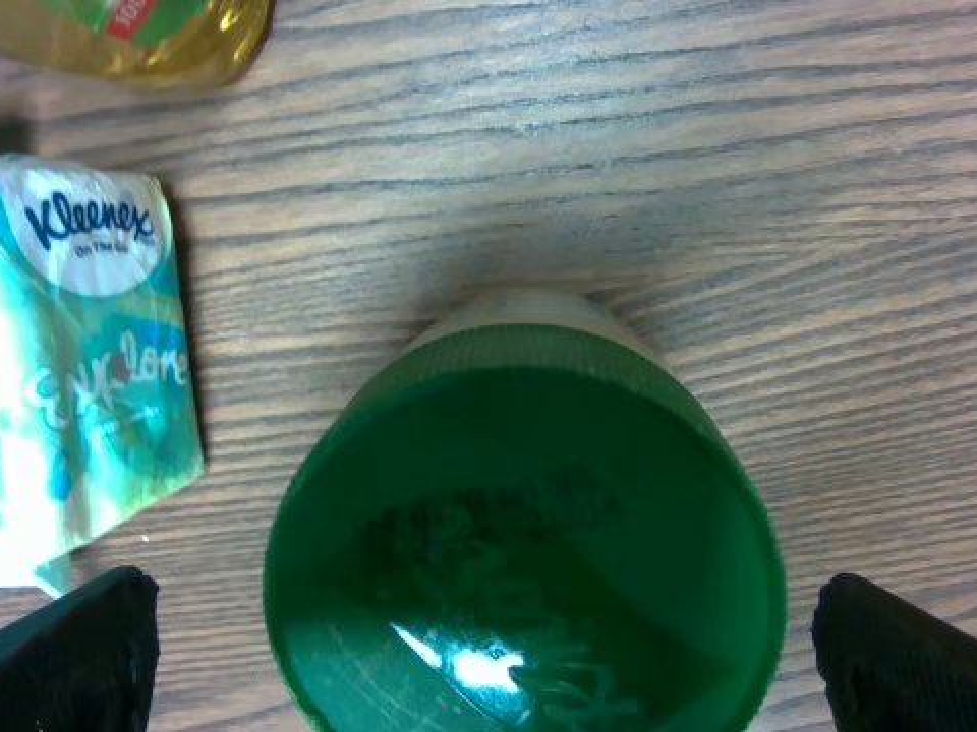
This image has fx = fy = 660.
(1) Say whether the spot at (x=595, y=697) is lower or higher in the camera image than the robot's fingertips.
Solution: lower
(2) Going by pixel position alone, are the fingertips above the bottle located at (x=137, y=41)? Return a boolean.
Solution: false
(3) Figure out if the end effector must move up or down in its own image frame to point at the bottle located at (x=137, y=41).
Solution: up
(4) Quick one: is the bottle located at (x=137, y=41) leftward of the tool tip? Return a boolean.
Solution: true
